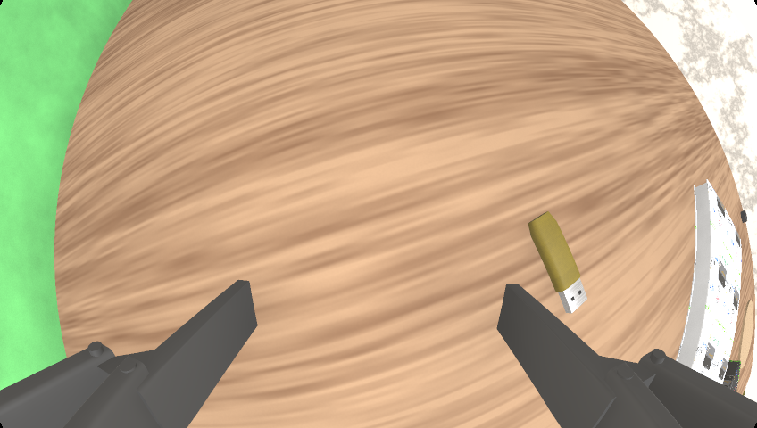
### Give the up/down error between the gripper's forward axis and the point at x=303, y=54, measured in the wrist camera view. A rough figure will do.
12cm up

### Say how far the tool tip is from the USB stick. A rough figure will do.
roughly 8cm

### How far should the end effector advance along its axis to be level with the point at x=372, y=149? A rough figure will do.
roughly 3cm

